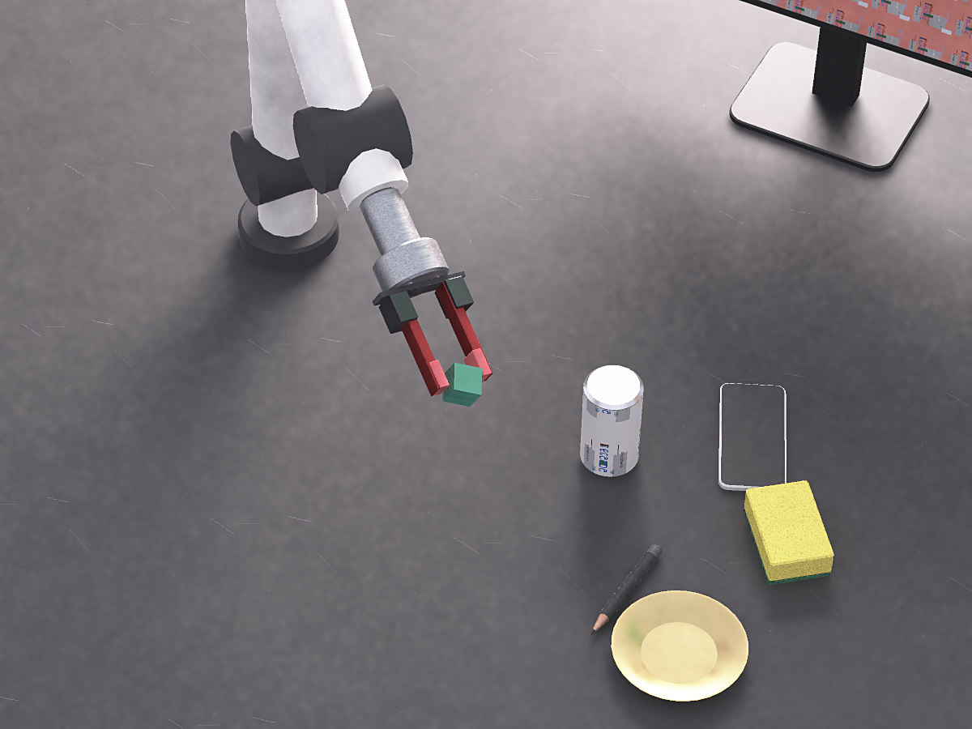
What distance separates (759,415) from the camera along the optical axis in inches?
127.74

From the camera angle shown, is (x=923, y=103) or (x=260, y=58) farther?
(x=923, y=103)

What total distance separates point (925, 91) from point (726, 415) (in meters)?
0.617

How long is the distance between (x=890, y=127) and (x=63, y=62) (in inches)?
41.61

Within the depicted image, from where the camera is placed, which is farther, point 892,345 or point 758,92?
point 758,92

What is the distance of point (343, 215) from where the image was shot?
11.378ft

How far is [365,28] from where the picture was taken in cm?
370.0

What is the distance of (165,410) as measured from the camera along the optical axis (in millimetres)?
3253

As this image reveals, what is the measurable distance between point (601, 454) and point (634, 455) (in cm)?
4.3

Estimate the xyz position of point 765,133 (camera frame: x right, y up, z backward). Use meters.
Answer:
(0.351, 0.290, -3.565)

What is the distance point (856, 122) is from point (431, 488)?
2.599 feet

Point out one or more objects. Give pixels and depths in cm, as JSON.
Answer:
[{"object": "sponge", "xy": [788, 532], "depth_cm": 309.3}, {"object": "can", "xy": [611, 420], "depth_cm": 311.5}]

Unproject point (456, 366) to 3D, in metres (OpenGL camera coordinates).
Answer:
(-0.031, -0.002, -2.950)

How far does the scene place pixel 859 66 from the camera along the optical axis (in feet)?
11.655

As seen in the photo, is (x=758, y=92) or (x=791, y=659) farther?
(x=758, y=92)

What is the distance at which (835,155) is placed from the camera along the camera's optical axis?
353.4cm

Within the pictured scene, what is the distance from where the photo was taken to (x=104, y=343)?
10.897 feet

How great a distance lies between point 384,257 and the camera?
2.969 meters
